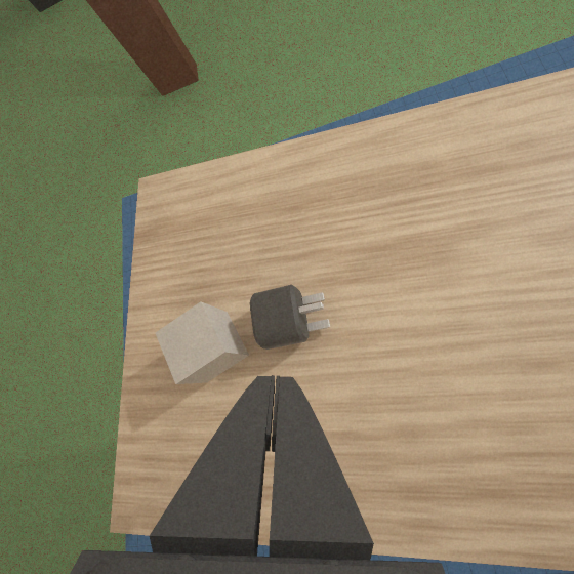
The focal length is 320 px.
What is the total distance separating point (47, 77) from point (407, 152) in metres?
2.692

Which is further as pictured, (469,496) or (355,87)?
(355,87)

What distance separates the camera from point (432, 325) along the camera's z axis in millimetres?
237

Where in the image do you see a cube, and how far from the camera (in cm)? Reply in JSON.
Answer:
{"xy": [201, 344], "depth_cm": 23.6}

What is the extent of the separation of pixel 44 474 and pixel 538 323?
69.50 inches

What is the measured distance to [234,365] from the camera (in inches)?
10.74

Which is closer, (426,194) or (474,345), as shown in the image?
(474,345)

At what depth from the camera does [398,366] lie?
236 mm

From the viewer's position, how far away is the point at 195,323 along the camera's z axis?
24.2 centimetres

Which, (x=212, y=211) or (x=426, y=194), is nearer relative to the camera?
(x=426, y=194)

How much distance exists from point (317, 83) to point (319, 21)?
1.190 ft

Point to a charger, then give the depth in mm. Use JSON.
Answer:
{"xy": [284, 317], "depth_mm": 234}

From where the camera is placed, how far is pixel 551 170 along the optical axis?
240 mm

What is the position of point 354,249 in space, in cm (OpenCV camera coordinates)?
(5.6, -3.1, 26.8)

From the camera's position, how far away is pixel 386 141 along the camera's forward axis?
285 millimetres

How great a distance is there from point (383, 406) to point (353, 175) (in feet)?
0.637

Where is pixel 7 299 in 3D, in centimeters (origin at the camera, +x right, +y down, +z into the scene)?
(-142.6, 6.5, 163.2)

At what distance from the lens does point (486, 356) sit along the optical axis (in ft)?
0.729

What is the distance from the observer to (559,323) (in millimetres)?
215
